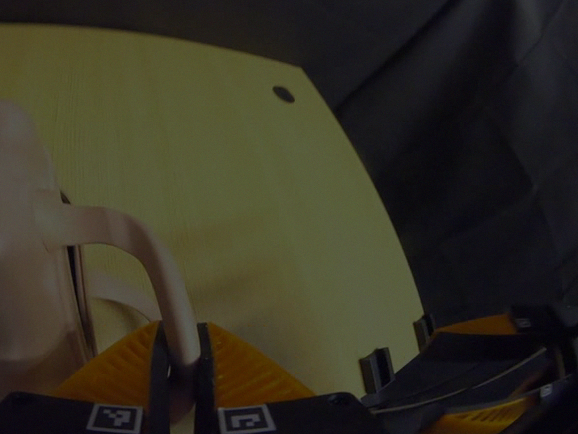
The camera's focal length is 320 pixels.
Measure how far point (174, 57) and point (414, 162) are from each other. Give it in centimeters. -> Straight line: 78.7 cm.
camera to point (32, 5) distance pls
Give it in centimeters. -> Looks like 24.1 cm.
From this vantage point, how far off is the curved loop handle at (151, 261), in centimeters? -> 11.9 cm, roughly.
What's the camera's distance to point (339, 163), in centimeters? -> It's about 62.5 cm away.
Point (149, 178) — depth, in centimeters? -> Approximately 34.0 cm.
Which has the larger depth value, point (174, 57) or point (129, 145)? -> Point (174, 57), I'd say.
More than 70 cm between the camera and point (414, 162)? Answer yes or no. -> Yes.
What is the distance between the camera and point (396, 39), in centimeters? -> About 68.5 cm.
